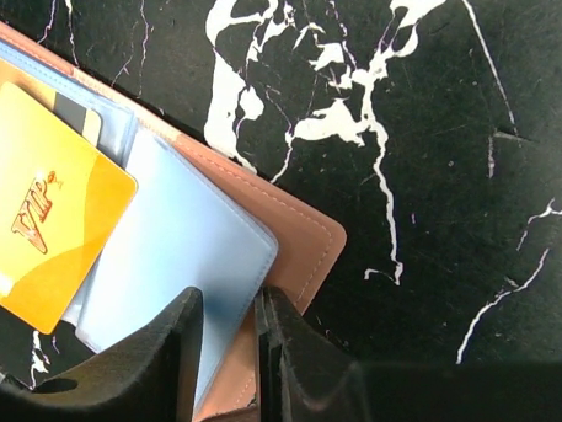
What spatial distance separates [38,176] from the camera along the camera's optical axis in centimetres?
16.1

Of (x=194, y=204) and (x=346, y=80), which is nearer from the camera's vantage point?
(x=346, y=80)

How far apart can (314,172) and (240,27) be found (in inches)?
1.69

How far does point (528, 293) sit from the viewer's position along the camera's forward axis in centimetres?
12.3

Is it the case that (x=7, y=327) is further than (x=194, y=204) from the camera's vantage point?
Yes

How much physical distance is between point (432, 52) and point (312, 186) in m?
0.04

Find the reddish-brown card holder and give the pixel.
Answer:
[293,250]

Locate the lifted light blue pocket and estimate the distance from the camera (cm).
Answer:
(181, 250), 15.2 cm

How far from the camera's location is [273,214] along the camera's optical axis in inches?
5.63

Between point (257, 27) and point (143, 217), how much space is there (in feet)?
0.23

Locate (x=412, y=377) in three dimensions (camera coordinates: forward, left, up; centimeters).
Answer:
(3.5, -1.0, -1.2)

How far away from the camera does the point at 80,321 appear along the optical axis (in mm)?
191

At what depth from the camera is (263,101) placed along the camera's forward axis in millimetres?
134

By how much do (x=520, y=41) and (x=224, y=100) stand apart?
0.07 m

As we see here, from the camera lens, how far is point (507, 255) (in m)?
0.12

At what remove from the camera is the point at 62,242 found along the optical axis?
0.17 meters

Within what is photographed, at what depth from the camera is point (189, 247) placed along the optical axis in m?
0.15

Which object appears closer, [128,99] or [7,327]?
[128,99]

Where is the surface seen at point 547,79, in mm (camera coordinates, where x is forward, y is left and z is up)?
(107, -57, 28)

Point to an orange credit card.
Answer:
[33,230]
